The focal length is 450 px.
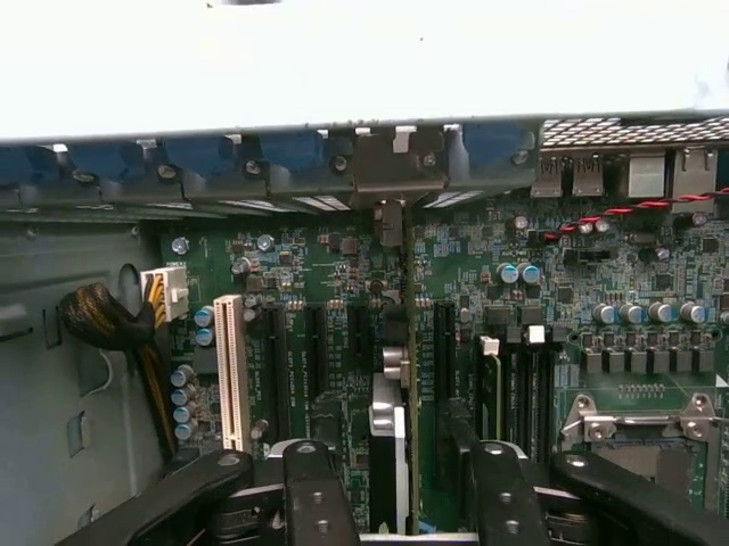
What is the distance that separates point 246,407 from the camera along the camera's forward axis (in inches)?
8.60

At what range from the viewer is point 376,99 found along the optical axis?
6.2 cm

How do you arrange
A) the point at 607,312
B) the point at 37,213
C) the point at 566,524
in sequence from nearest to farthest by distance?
the point at 566,524 → the point at 37,213 → the point at 607,312

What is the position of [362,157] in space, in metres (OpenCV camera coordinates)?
(0.000, -0.028, 0.104)

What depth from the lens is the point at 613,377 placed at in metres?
0.21

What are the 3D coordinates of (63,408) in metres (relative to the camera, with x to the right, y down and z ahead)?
(-0.108, 0.047, 0.160)

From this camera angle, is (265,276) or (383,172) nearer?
(383,172)

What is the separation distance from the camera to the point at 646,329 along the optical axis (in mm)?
212

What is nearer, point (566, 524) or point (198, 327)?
point (566, 524)

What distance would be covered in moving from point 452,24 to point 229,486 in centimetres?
9.2

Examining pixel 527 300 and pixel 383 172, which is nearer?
pixel 383 172

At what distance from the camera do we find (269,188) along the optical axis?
0.346 ft

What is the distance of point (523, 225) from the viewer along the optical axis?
201mm

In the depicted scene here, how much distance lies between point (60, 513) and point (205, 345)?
0.08 metres

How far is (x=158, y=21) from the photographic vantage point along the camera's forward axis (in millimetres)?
61

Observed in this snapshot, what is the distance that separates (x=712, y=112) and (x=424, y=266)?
154mm

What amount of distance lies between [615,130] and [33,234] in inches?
7.75

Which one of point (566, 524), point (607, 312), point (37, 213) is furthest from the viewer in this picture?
point (607, 312)

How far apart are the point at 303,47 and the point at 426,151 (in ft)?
0.15

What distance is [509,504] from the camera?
8.2 centimetres

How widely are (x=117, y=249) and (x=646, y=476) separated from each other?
270 millimetres

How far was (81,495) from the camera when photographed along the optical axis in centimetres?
16.7

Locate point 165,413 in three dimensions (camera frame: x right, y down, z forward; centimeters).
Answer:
(-9.6, 6.6, 21.7)
